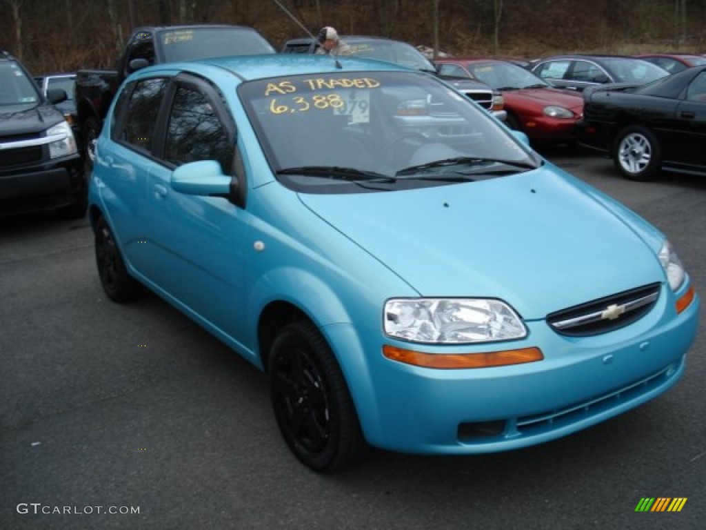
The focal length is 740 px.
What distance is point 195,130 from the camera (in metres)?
4.01

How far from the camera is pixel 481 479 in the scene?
303cm

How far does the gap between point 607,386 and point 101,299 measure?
3961 millimetres

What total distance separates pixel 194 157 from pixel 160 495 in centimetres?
178

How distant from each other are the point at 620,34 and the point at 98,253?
1692 inches

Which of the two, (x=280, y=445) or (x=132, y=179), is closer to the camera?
(x=280, y=445)

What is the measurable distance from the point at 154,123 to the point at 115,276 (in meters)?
1.33

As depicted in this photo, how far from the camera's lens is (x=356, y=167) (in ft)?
11.5

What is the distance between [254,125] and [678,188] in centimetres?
668

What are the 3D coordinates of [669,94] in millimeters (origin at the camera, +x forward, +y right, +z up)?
(8695, 3727, 1999)

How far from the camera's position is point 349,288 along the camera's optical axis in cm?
279

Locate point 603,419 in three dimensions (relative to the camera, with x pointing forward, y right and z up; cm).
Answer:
(285, 97, -59)

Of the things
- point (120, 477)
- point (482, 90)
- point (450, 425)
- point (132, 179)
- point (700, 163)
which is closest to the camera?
point (450, 425)

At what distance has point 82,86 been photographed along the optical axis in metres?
11.0

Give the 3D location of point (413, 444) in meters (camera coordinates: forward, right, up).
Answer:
(2.70, 0.22, -0.65)

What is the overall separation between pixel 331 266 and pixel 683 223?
525 cm

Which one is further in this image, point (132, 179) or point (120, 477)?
point (132, 179)

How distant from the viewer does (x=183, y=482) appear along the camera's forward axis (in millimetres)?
3102

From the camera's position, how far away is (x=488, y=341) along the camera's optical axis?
2.61 m

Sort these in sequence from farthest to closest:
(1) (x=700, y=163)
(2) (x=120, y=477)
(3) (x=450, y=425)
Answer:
(1) (x=700, y=163) > (2) (x=120, y=477) > (3) (x=450, y=425)

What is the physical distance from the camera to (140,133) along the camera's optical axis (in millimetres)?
4688

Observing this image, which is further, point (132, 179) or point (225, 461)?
point (132, 179)

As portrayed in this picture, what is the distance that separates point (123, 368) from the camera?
428cm
